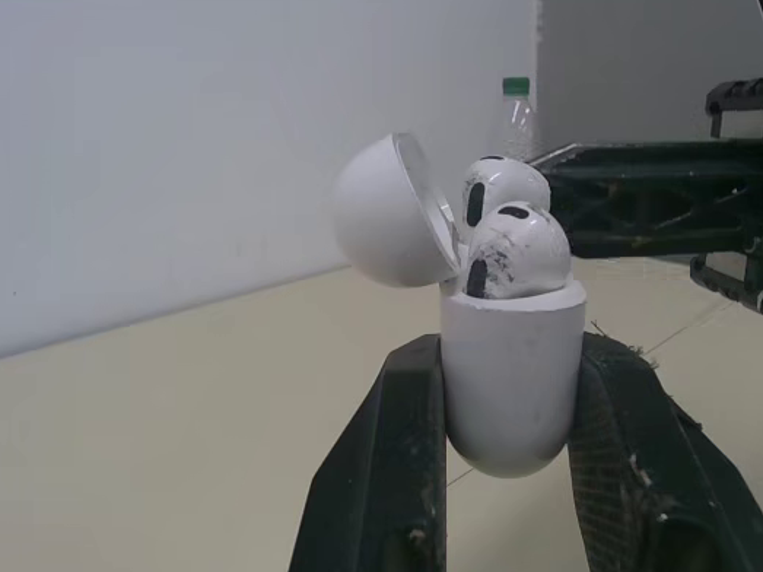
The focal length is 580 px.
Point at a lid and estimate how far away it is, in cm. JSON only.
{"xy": [393, 219], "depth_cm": 7.5}
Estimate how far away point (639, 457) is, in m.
0.064
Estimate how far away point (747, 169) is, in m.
0.122
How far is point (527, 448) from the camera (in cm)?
8.0
